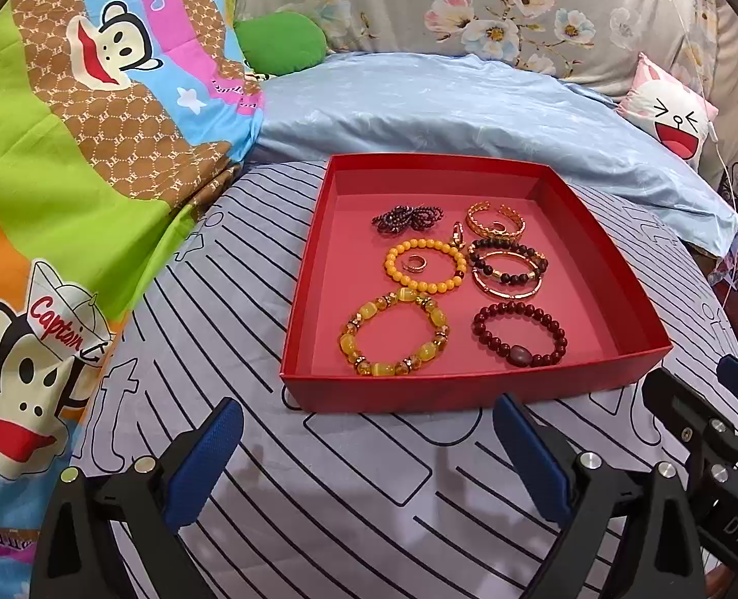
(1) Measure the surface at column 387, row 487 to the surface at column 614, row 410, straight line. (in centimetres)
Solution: I'd say 16.2 cm.
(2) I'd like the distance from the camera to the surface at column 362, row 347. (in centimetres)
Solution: Close to 20.0 cm.
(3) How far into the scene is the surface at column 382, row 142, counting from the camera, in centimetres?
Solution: Maybe 43.6 cm.
